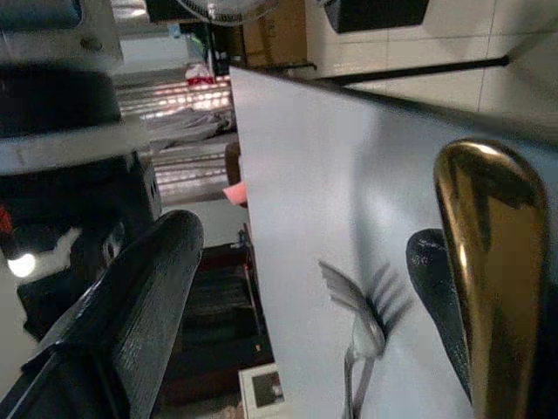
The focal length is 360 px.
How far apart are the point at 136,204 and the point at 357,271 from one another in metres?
0.12

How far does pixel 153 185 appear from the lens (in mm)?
158

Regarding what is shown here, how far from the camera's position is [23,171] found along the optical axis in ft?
0.38

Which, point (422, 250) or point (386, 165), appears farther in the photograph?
point (386, 165)

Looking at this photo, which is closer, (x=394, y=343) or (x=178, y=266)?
(x=178, y=266)

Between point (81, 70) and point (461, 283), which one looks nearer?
point (461, 283)

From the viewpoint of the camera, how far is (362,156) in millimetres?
170

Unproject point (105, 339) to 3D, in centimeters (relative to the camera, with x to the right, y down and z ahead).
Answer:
(-2.8, 2.1, 5.7)

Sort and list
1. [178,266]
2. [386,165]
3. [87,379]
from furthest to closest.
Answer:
1. [386,165]
2. [178,266]
3. [87,379]

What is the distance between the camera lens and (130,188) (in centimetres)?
13.6

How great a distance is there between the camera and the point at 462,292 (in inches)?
2.47

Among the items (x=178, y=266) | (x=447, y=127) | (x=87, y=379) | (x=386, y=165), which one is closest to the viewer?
(x=87, y=379)

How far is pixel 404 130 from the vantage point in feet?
0.43

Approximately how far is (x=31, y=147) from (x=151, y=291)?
0.266 feet

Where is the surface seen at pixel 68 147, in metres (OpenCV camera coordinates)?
(-0.071, -0.021, 0.118)

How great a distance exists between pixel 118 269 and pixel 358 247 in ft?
0.47

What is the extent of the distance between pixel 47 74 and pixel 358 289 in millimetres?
170

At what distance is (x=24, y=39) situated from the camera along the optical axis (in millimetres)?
110

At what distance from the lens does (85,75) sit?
12.4 cm

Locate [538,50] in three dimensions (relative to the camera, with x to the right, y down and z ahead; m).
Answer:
(0.574, -0.359, 0.781)

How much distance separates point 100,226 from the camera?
127mm

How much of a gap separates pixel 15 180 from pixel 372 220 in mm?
143

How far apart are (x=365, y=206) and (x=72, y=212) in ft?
0.41
